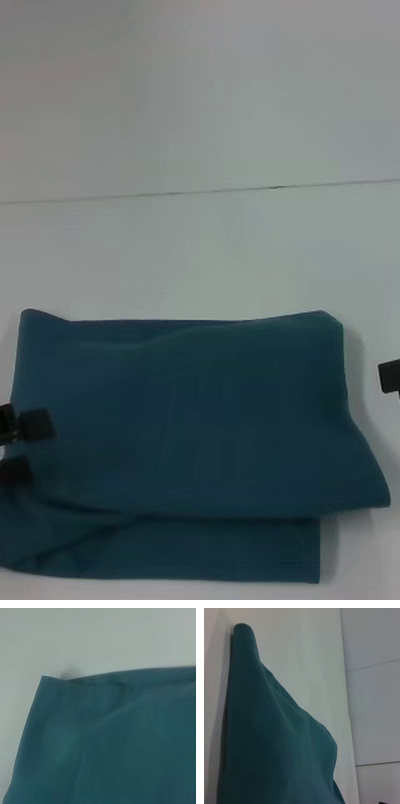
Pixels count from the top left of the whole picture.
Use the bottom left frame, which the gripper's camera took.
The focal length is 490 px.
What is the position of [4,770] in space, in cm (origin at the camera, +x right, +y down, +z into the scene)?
(-10.1, 7.0, 52.8)

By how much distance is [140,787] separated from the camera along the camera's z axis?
0.367 meters

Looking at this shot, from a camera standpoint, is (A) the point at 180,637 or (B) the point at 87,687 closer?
(A) the point at 180,637

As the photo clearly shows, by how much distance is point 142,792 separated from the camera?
0.364 metres

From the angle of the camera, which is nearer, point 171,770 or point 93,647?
point 171,770

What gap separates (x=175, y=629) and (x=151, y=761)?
0.330 ft

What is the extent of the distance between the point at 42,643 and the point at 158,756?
218 mm

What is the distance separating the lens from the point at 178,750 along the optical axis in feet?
1.146

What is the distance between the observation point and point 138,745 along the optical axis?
1.243 ft

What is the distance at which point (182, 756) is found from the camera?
0.346 m

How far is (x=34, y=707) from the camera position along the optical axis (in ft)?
1.623

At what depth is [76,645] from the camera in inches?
18.69

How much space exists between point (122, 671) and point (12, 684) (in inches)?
7.28

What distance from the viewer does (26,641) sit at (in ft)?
1.815

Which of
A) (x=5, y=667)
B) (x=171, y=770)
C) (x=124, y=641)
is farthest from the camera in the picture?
(x=5, y=667)

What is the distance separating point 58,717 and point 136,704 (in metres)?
0.101

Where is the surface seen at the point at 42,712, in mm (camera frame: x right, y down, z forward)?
(-54, 7, 485)

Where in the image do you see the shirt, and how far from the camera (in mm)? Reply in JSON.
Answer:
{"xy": [158, 791], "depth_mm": 353}
